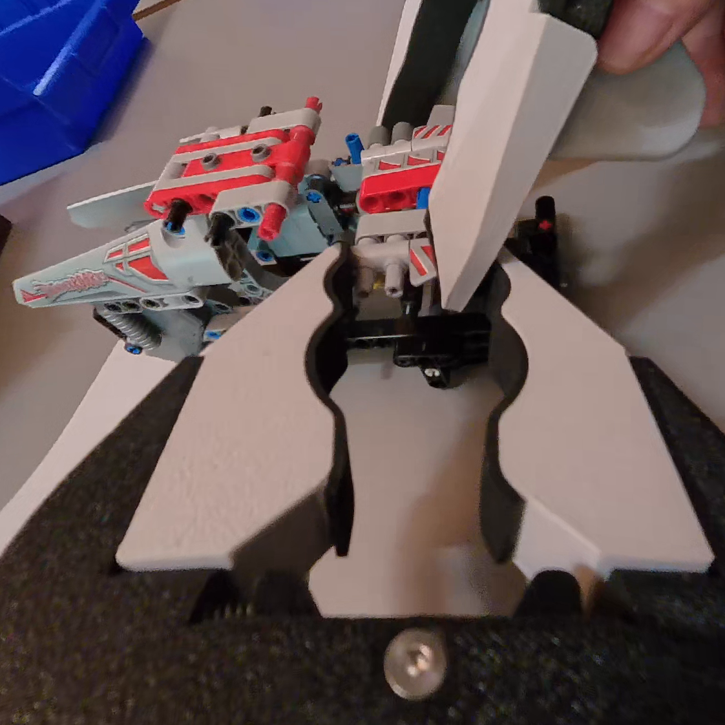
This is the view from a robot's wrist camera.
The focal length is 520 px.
### Guess how far pixel [700, 8] is from the lens. Measure in centimetres. Return JSON.
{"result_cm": 8.8}

### pixel [623, 453] vs pixel [379, 487], which is further away
Return JSON.
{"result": "pixel [379, 487]"}

### Does pixel [612, 428] appear closer to the camera than pixel [248, 302] in this picture? Return JSON.
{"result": true}

